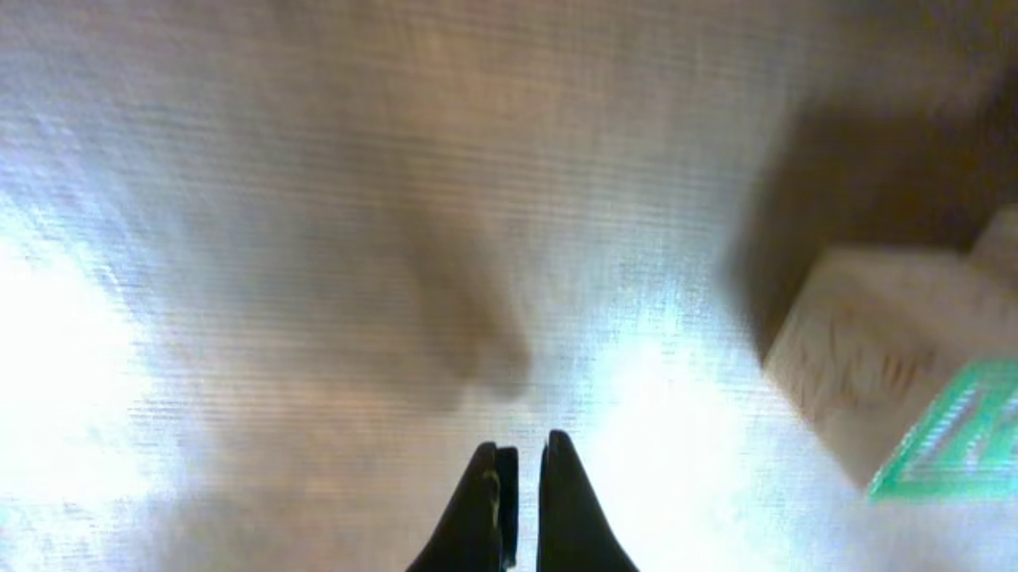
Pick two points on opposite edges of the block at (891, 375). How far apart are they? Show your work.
Physical size ≈ 4.2 cm
Endpoints: (891, 250), (891, 496)
Size in the image = 496 - 250 = 246 px
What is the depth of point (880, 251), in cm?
9.3
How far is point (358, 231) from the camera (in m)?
0.08
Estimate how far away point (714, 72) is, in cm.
7.2
